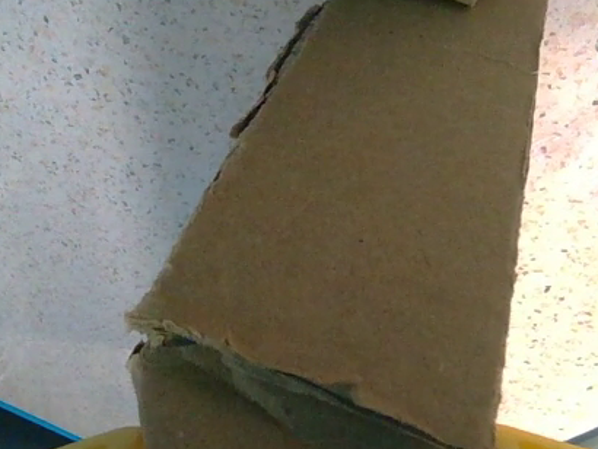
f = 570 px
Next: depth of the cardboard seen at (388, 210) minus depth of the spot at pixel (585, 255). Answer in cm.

-15.4

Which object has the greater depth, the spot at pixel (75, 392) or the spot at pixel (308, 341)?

spot at pixel (75, 392)

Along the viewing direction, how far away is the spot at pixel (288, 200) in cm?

9.2

